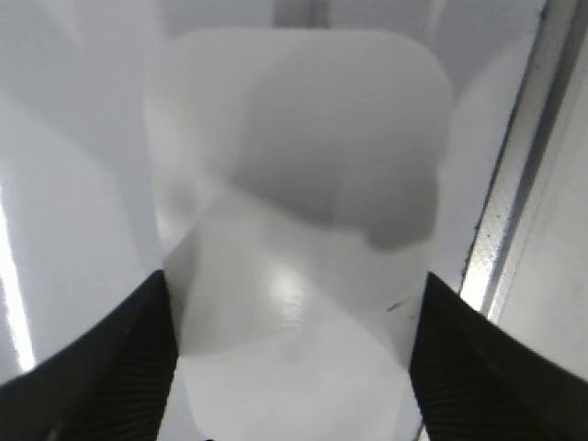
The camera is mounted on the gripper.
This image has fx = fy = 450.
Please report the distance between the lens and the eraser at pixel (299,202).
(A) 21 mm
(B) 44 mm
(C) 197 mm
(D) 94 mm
(D) 94 mm
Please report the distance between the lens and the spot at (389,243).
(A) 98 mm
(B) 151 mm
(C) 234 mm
(A) 98 mm
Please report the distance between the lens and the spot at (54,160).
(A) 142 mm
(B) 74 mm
(A) 142 mm
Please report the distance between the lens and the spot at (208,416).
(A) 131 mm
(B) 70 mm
(A) 131 mm
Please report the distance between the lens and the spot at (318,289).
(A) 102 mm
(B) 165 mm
(A) 102 mm
